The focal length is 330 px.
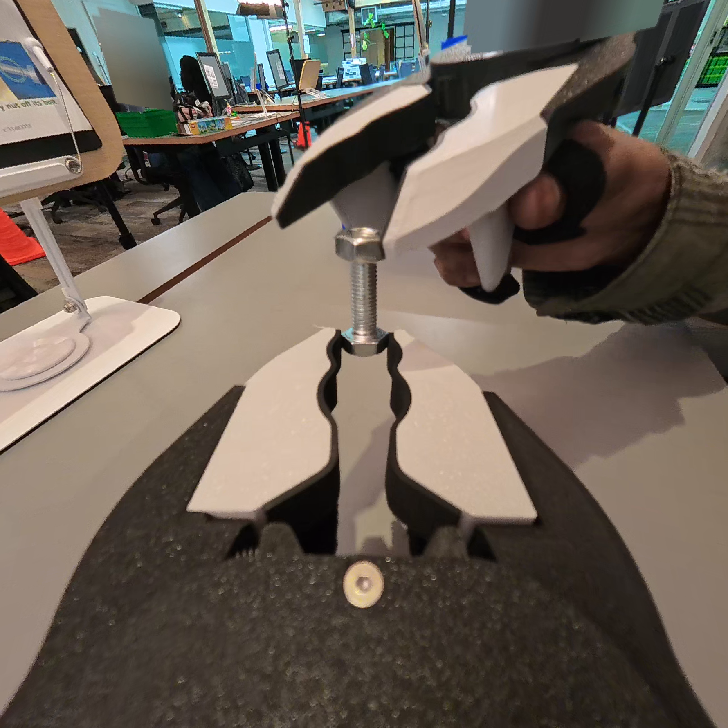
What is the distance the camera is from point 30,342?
34.0cm

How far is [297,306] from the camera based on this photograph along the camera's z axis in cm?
38.3

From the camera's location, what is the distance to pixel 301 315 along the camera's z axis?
367 mm

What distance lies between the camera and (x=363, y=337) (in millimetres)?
125

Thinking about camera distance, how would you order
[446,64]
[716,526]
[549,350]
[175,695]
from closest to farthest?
[175,695]
[446,64]
[716,526]
[549,350]

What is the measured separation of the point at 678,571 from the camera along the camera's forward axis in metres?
0.17

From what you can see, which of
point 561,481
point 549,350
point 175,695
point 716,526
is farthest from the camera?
point 549,350

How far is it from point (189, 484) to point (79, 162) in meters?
0.35

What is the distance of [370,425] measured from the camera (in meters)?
0.25

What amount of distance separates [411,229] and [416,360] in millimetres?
40

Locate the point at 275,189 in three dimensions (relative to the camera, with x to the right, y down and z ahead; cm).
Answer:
(-84.1, -168.5, 313.1)

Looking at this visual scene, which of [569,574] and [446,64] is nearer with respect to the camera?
[569,574]

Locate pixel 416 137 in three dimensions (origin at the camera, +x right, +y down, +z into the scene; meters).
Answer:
(0.022, -0.095, 0.135)

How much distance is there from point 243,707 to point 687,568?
229 mm

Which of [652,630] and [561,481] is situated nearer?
[652,630]

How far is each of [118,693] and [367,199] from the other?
0.517ft

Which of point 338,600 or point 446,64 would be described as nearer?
point 338,600

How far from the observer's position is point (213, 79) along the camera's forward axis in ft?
9.09

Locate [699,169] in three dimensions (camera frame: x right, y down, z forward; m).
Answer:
(0.161, -0.094, 0.154)

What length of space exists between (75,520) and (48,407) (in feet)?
0.42

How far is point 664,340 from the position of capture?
29.5cm

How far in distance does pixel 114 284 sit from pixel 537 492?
566 mm

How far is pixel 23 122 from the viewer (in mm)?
258
